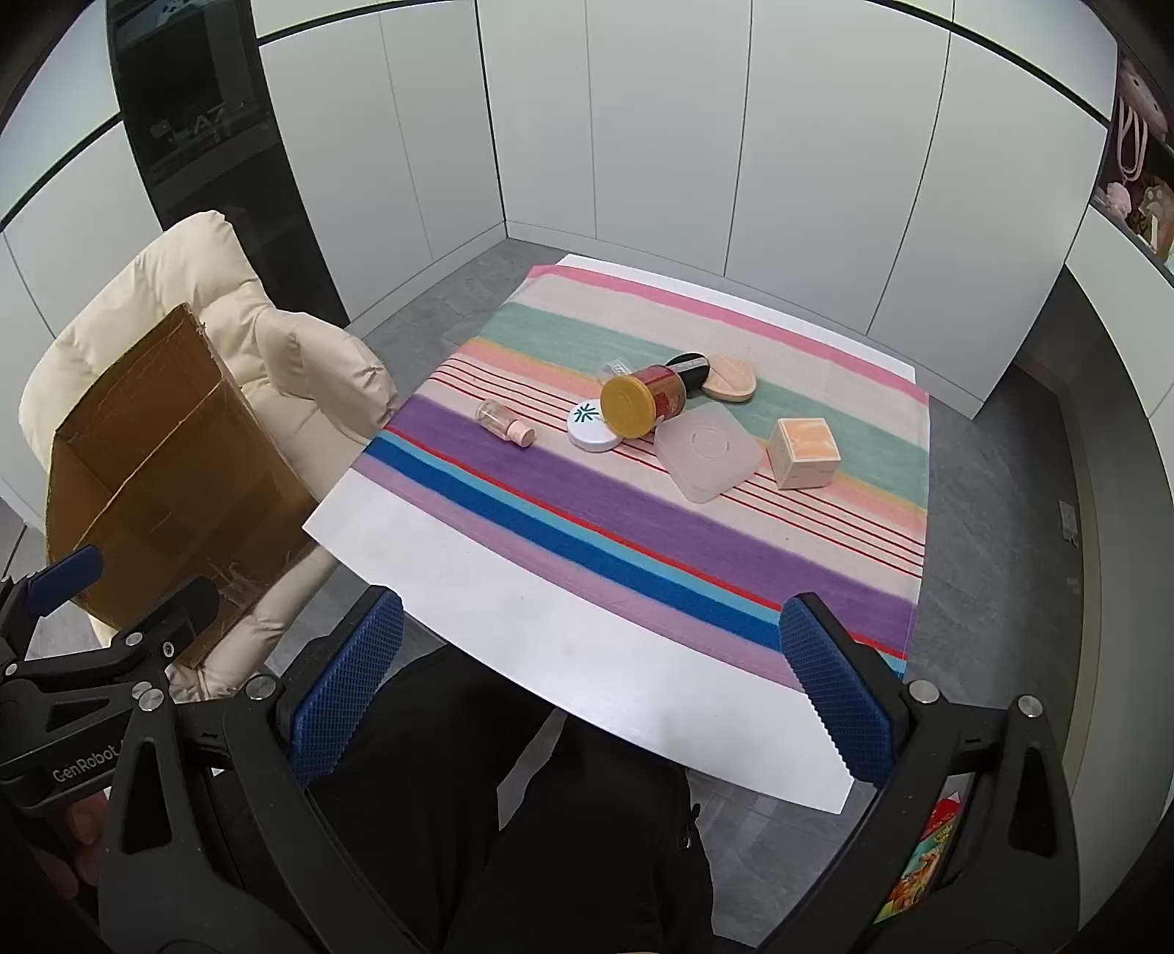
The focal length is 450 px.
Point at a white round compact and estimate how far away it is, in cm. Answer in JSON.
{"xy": [593, 434], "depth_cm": 41.9}
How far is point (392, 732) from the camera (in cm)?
26.5
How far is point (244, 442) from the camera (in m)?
0.307
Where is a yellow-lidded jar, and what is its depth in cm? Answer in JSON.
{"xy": [642, 400], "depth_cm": 38.0}
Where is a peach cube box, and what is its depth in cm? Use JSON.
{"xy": [803, 452], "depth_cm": 36.2}
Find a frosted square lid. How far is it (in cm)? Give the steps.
Location: (708, 453)
Edges: (684, 410), (730, 489)
Span in the image = √((730 − 684)² + (489 − 410)²) = 91 px
True span ≈ 8.5 cm
Distance = focal length × true span / span in the image = 450 × 8.5 / 91 = 42.0 cm
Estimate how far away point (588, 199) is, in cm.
132.0
